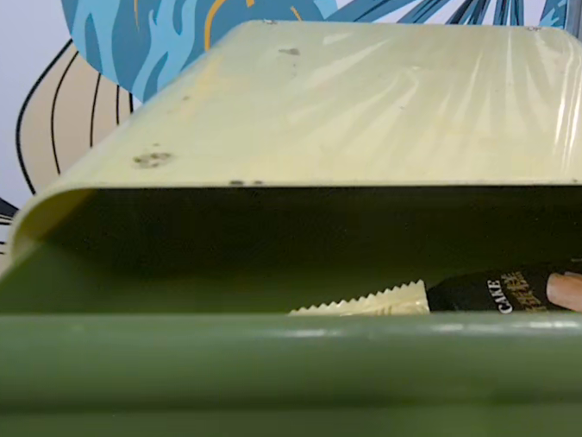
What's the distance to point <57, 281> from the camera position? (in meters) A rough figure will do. ~0.16 m
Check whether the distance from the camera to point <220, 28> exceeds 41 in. No
